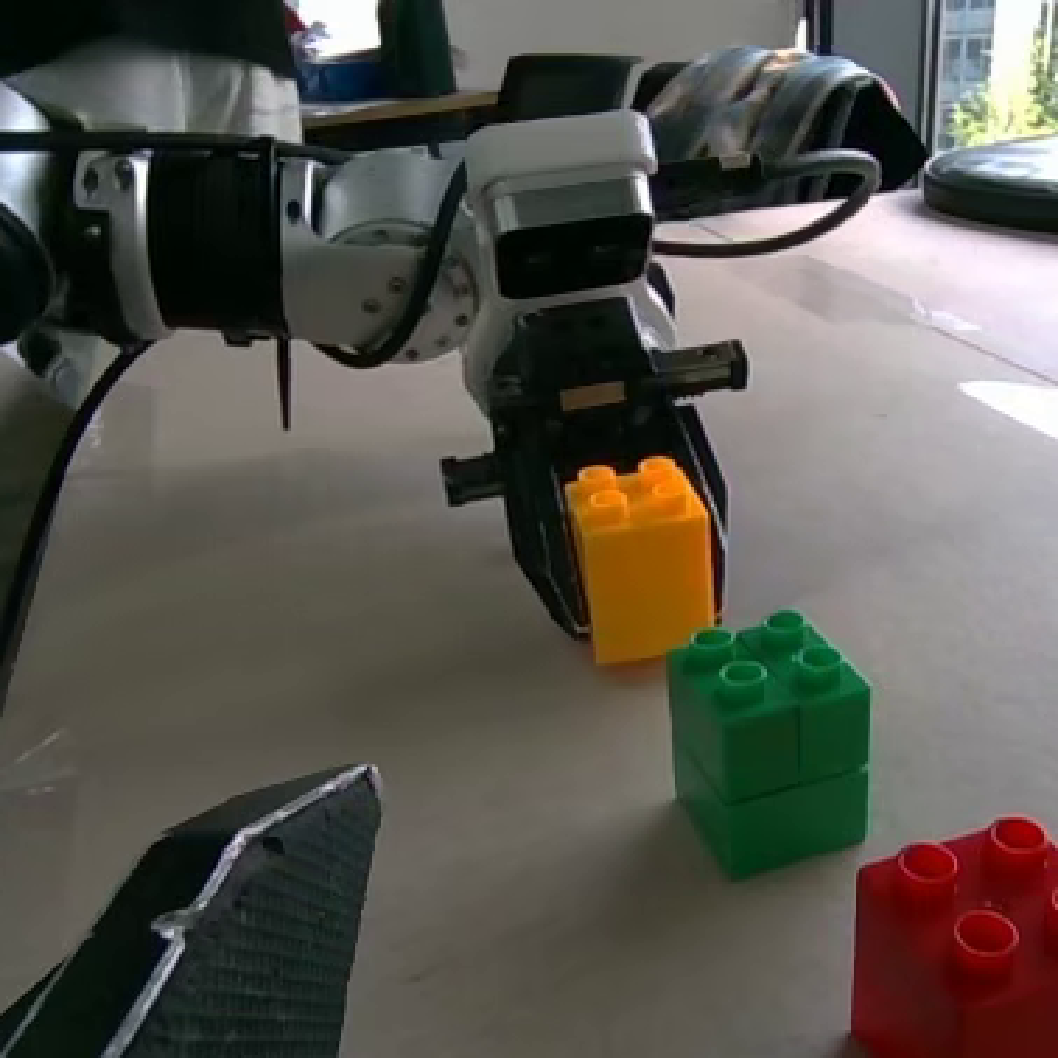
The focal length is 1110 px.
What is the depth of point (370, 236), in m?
0.356
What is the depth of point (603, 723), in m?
0.271
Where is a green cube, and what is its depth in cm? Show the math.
Pixel: (796, 824)
Opposite edges: (688, 809), (863, 832)
Size in pixels = √((863 - 688)² + (832 - 809)²) = 177 px
Real size ≈ 3.6 cm
Depth = focal length × real size / size in pixels = 1110 × 3.6 / 177 = 22.6 cm
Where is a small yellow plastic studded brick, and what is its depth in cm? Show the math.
Pixel: (642, 533)
Opposite edges: (632, 474), (662, 653)
Size in pixels = √((662 - 632)² + (653 - 474)²) = 181 px
Real size ≈ 4.6 cm
Depth = focal length × real size / size in pixels = 1110 × 4.6 / 181 = 28.2 cm
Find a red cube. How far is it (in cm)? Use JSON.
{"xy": [997, 986], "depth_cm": 15.0}
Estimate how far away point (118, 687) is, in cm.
30.0
